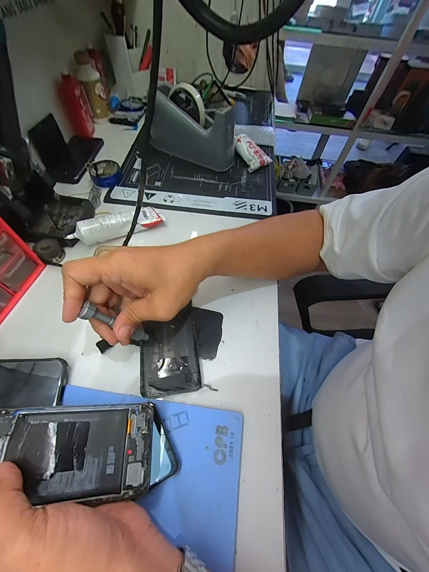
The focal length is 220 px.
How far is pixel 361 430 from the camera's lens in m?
0.272

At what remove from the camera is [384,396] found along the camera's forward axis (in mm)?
227

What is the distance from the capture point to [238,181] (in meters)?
0.503

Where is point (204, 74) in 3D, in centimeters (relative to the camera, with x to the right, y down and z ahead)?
(-3.5, -63.4, 73.1)

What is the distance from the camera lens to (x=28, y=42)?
16.86 inches

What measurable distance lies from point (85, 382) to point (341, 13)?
1.461m

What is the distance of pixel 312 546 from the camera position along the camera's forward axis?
0.309m

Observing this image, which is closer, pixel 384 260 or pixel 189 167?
pixel 384 260

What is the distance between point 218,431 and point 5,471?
0.182 metres

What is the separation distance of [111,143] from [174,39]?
0.359 meters

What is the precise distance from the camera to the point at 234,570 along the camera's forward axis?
0.179 metres

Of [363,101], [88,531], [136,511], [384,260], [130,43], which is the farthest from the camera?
[363,101]

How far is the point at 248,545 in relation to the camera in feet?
0.630

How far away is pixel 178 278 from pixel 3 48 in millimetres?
271

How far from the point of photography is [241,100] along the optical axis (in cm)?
72.7

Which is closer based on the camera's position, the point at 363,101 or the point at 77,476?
the point at 77,476

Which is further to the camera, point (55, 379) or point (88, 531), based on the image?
point (55, 379)

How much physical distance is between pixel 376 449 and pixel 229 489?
0.549ft

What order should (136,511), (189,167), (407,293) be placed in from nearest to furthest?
(136,511) → (407,293) → (189,167)

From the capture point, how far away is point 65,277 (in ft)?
0.629

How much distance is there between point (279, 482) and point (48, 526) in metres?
0.208

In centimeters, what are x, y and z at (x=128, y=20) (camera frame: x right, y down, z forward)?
(-22.5, -67.9, 63.1)

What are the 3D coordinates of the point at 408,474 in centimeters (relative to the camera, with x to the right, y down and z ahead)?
(16.7, 16.4, 18.2)
